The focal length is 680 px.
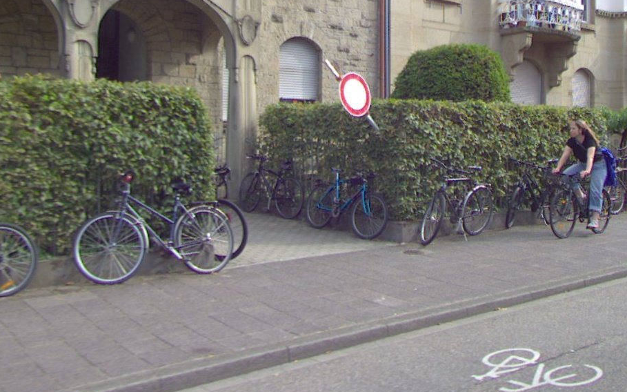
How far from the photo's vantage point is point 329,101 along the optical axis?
10.8 m

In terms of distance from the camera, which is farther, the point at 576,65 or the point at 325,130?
the point at 576,65

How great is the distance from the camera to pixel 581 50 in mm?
23174

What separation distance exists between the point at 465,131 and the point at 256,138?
4071 millimetres

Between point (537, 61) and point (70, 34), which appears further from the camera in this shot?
point (537, 61)

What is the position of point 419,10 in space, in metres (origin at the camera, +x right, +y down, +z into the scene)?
(2.84, -4.83, 18.14)

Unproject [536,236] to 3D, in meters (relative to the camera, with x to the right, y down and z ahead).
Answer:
(3.21, 0.54, 9.93)

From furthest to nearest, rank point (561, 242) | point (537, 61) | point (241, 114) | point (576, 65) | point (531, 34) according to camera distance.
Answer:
point (576, 65)
point (537, 61)
point (531, 34)
point (241, 114)
point (561, 242)

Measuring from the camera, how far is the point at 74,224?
6.92m

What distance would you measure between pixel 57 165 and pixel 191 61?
23.5 feet

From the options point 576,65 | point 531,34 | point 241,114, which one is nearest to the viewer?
point 241,114

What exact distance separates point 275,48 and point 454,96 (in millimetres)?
4924

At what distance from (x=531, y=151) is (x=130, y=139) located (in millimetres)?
7091

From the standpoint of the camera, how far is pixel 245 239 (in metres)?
9.10

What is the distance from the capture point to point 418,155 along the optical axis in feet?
31.7

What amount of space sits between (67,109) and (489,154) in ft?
26.8

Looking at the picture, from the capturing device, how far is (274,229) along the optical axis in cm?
1001

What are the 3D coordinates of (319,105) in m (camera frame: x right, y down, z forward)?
(0.10, -1.41, 11.03)

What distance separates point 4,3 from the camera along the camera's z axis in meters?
11.2

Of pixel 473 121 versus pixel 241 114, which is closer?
pixel 473 121

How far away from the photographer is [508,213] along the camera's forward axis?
35.6ft

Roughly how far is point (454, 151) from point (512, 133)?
1.42 metres

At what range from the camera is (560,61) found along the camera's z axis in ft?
69.4
